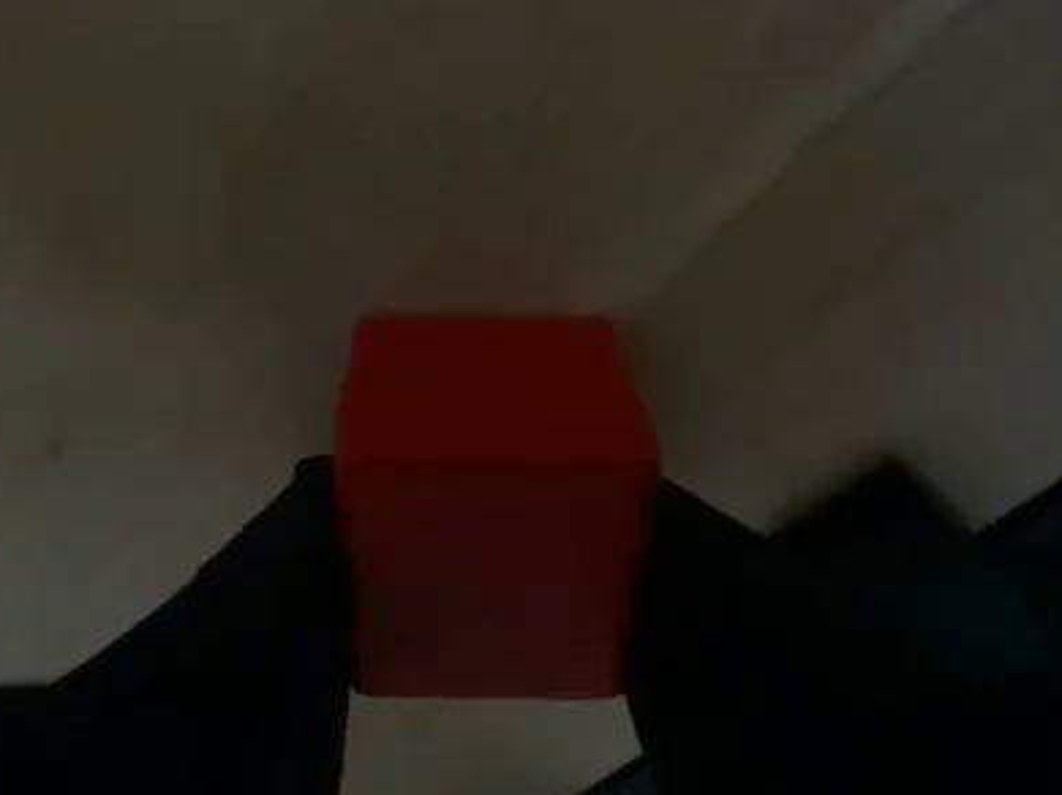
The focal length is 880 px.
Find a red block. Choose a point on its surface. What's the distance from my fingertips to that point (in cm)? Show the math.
Where the fingertips would meet: pixel (483, 497), depth: about 11.0 cm
Red block: pixel (494, 447), depth: about 8.5 cm
Forward = object depth - fingertip depth = 8.5 - 11.0 = -2.5 cm
Right of the fingertips: about -0.1 cm
Down from the fingertips: about -0.9 cm
Straight-line distance = sqrt(forward^2 + right^2 + down^2) = sqrt((-2.5)^2 + (-0.1)^2 + (-0.9)^2) = 2.7 cm
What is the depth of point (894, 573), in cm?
11.5
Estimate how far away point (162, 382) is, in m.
0.114
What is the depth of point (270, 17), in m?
0.092
